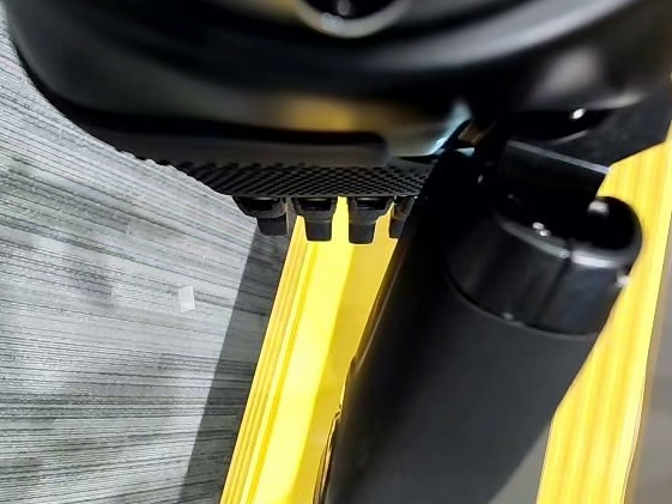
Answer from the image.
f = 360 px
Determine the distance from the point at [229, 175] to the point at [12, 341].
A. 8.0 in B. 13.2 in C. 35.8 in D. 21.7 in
D

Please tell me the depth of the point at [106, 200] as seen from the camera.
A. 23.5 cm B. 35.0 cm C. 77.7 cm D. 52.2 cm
D

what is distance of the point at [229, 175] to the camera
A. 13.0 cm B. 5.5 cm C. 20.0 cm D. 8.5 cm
D

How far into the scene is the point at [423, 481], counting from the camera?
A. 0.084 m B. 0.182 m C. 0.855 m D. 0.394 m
A

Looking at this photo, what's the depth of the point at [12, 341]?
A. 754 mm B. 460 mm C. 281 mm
B

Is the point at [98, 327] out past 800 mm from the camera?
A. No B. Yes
A

